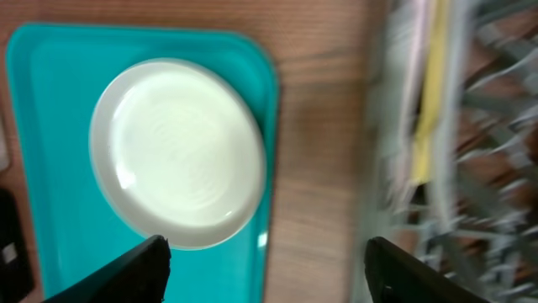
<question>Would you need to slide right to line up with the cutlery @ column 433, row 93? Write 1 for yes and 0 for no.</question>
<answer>1</answer>
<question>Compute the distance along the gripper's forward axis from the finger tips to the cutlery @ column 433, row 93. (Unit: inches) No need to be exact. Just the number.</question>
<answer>5</answer>
